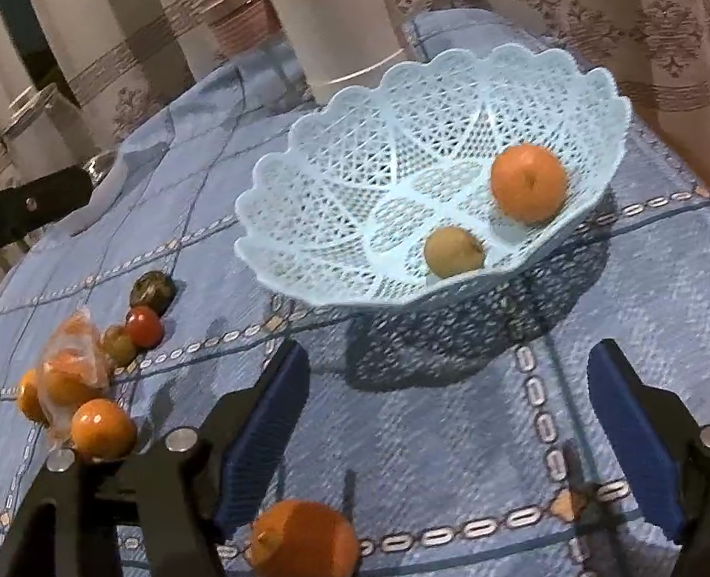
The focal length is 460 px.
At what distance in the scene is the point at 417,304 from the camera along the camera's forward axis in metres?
0.166

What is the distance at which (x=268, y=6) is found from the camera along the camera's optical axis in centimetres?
41.8

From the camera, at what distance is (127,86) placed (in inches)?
25.94

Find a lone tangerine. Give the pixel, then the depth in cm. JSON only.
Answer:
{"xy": [303, 546], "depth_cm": 13.8}

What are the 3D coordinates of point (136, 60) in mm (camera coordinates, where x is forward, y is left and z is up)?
(644, 390, 360)

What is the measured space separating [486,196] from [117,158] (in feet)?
1.842

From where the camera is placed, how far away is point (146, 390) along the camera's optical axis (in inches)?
10.81

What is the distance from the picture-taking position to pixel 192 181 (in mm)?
464

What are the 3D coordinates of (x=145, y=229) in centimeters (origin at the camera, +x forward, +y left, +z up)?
(43.9, 22.0, 5.3)

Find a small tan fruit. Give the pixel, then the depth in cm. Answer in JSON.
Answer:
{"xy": [454, 252], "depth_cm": 20.9}

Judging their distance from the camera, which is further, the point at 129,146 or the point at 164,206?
the point at 129,146

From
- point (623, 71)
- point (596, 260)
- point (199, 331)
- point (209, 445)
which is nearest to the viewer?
point (209, 445)

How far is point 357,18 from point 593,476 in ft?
1.395

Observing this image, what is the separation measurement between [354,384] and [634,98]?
75.3cm

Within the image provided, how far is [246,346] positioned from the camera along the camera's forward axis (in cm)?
26.0

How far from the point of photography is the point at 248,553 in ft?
0.478

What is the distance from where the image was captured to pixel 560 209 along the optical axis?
0.703 ft

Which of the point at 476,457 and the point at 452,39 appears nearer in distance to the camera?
the point at 476,457

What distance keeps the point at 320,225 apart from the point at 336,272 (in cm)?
4.5
